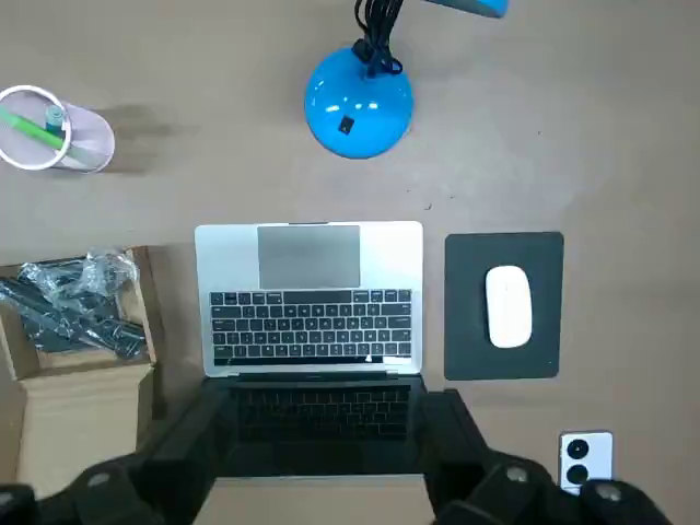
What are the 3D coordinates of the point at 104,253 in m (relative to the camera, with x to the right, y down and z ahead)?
(-0.308, -0.017, 0.519)

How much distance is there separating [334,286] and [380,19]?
0.32 m

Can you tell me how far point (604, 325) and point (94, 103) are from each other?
2.476 ft

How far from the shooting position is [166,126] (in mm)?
555

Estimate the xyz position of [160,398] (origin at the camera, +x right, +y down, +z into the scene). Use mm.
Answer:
(-277, 189, 604)

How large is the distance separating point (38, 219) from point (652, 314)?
85.8 centimetres

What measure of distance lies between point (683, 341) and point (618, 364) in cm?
9.5

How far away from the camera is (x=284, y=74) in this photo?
547 millimetres

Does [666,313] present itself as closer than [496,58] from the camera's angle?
No

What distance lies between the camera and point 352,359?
1.941 ft

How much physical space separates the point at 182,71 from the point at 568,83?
1.652 feet

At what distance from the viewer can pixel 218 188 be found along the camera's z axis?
1.854ft

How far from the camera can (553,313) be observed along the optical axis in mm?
588

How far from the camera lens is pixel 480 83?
1.799 feet

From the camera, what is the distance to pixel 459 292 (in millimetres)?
584

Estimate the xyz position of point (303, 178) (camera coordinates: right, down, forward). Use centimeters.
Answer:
(-6.6, -11.8, 56.4)

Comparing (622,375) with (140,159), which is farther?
(622,375)

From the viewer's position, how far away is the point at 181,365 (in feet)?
1.96

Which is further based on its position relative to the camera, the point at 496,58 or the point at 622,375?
the point at 622,375

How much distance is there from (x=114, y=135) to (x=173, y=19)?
0.551ft

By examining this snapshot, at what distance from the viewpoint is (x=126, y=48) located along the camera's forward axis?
0.54m
